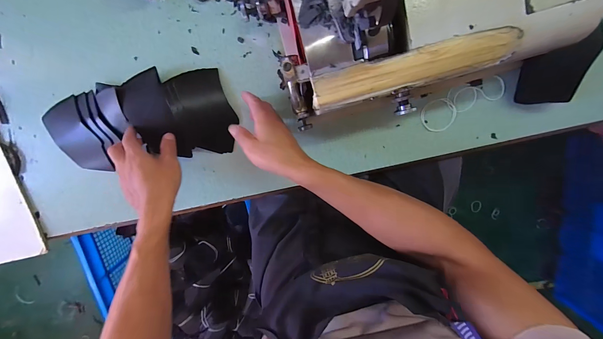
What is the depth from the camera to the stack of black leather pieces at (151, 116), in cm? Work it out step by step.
Edge pixels: (49, 132), (229, 103)
Physical span across the view ~ 30.8 cm
Span in pixels = sqrt((229 - 49)**2 + (132 - 103)**2) = 182 px
Focal length ~ 260 px
Depth = focal length * physical span / span in pixels = 260 * 30.8 / 182 = 44.0 cm
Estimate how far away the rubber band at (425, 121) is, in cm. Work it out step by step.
Edge pixels: (420, 115), (456, 115)
Physical span across the view ~ 6.5 cm
Span in pixels = 456 - 420 = 36 px
Depth = focal length * physical span / span in pixels = 260 * 6.5 / 36 = 46.9 cm
